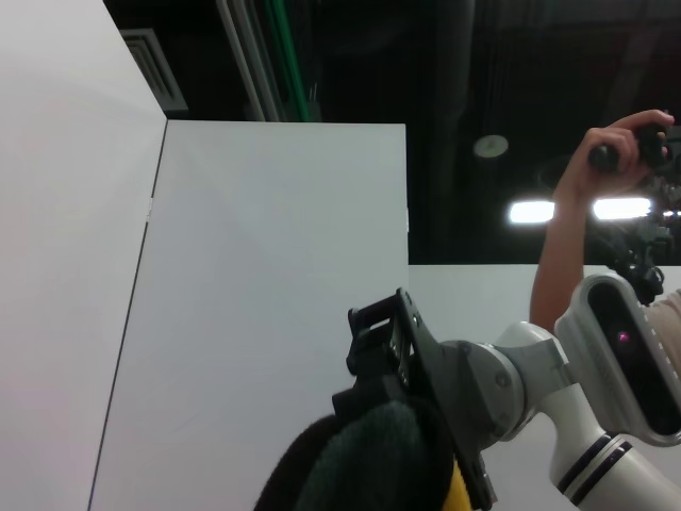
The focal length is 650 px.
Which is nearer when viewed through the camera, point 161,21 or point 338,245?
point 338,245

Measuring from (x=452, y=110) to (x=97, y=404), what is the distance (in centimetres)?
271.2

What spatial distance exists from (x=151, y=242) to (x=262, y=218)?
163mm

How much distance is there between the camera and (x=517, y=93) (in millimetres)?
3268

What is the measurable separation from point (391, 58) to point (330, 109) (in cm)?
44.2

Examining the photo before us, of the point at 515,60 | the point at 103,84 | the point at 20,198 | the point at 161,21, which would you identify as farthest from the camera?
the point at 515,60

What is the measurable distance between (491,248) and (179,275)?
3.140 metres

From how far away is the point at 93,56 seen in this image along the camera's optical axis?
806 mm

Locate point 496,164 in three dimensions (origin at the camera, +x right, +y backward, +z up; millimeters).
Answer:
(937, -3744, 546)

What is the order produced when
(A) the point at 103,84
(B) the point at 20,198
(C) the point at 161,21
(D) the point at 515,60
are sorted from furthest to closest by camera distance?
(D) the point at 515,60, (C) the point at 161,21, (A) the point at 103,84, (B) the point at 20,198

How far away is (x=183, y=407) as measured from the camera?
85.7 centimetres

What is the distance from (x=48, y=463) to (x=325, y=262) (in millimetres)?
434

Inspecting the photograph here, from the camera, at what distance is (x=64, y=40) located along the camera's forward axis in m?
0.742

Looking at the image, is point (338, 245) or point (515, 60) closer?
point (338, 245)

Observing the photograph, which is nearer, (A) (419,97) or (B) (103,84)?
(B) (103,84)

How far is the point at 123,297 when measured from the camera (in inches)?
34.77

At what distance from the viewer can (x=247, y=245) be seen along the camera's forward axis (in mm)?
949

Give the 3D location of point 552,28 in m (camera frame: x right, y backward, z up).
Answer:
(0.961, -2.870, 1.014)

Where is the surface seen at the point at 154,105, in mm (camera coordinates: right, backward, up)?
(-272, -991, 233)

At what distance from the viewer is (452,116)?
3.255 m

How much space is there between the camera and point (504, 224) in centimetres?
388.2

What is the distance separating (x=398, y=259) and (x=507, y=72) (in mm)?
2466

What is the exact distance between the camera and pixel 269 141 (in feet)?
3.348
